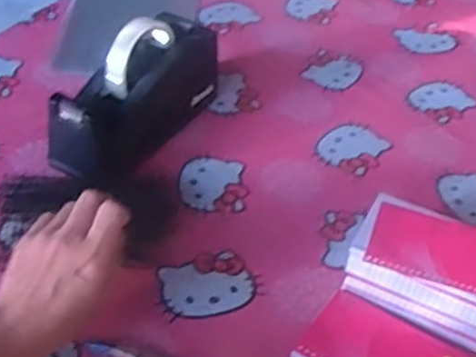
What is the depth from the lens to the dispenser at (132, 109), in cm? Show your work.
Edges: (60, 171), (207, 26)
True size across the view ≈ 21.3 cm
Size in the image = √((207 - 60)² + (171 - 26)²) = 206 px
Focal length ≈ 710 px
Depth = focal length × true size / size in the image = 710 × 21.3 / 206 = 73.4 cm
